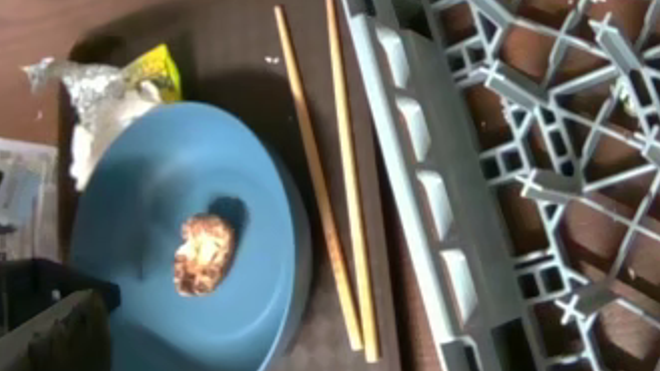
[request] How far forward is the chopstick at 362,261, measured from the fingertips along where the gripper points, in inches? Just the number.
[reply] 10.0
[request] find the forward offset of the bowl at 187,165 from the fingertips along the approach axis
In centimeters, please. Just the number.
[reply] 34.0
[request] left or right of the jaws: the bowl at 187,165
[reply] left
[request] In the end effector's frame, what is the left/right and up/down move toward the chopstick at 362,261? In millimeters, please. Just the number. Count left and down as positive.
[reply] 21, 184
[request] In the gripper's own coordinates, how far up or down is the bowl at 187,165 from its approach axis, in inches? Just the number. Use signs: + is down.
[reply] 6.5
